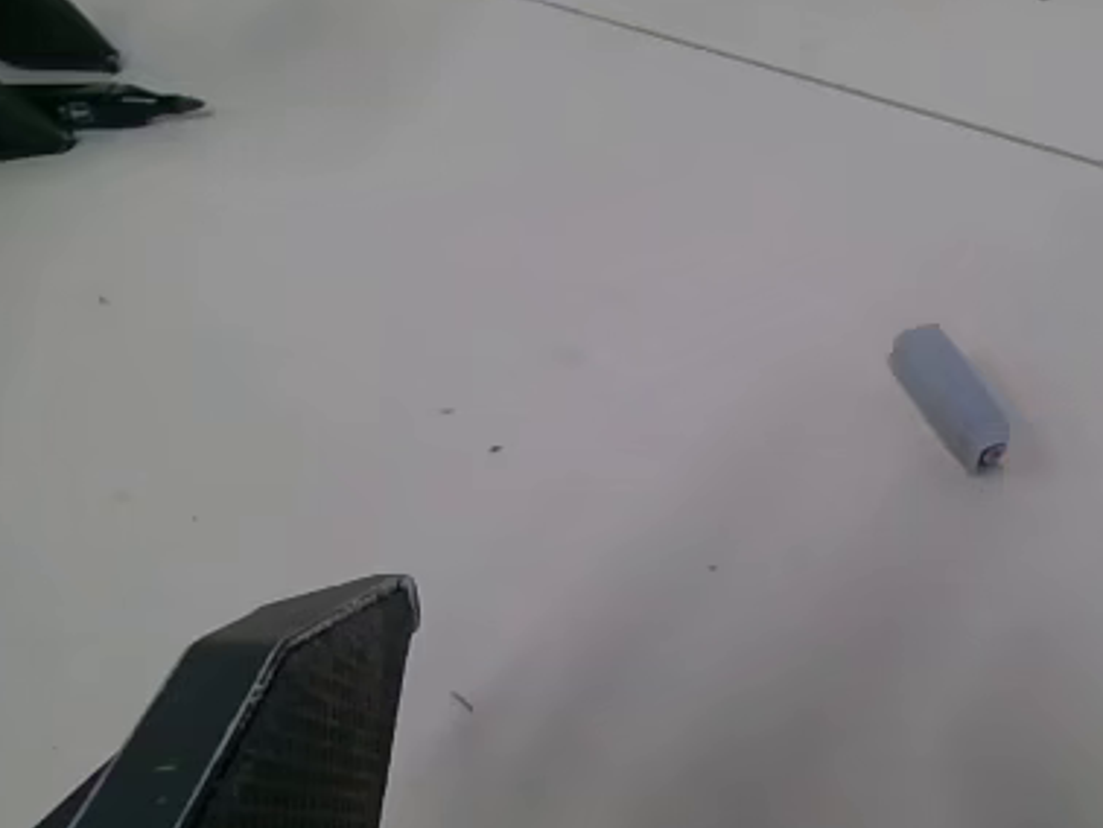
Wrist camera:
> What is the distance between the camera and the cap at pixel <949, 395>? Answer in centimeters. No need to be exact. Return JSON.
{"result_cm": 21}
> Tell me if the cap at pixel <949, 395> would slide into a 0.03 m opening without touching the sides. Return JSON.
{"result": true}
